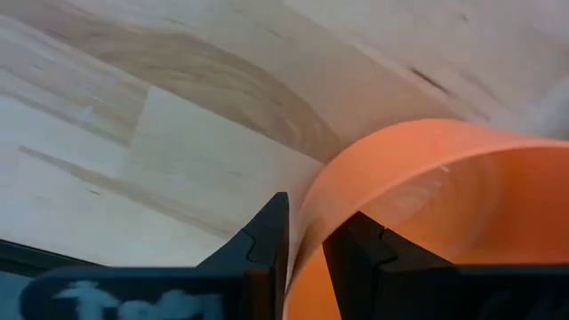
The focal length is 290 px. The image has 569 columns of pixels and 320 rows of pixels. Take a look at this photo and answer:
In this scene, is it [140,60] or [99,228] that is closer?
[140,60]

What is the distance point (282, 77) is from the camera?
10.4 centimetres

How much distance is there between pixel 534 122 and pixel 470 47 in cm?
4.8

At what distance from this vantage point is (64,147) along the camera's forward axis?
0.113 m

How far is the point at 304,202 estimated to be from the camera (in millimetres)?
127

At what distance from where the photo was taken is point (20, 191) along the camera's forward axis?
0.403ft

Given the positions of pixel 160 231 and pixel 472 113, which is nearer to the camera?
pixel 472 113

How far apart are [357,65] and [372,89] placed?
11mm

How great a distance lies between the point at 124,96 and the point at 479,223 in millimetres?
166

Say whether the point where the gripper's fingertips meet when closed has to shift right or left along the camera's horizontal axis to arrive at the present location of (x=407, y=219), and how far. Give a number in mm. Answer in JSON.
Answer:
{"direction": "right", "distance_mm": 49}

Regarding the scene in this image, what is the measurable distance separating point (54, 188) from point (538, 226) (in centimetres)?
20.7

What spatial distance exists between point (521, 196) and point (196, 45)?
0.476 ft

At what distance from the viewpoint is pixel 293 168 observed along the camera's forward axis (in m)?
0.124

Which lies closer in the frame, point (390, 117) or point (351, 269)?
point (351, 269)

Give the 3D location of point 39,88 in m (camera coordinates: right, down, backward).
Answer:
(-0.086, -0.025, -0.101)

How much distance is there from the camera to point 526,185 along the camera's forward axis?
4.72 inches

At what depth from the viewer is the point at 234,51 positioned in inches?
3.88

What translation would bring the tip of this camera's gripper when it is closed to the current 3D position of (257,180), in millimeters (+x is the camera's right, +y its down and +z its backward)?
(-21, -9, -17)

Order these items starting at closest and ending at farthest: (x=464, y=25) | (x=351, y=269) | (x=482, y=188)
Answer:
(x=351, y=269), (x=464, y=25), (x=482, y=188)

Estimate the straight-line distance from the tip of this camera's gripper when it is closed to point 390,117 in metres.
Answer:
0.048

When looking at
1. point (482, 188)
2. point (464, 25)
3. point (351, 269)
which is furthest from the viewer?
point (482, 188)

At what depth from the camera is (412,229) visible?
142mm

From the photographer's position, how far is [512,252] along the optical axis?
132 mm

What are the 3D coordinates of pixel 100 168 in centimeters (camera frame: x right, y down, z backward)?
(-7.5, 0.4, -11.9)

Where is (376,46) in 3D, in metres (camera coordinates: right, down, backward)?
(0.033, -0.039, -0.100)

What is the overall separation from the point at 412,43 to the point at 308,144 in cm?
5.2

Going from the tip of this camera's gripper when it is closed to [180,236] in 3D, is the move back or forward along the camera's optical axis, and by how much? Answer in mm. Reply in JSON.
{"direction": "forward", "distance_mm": 31}
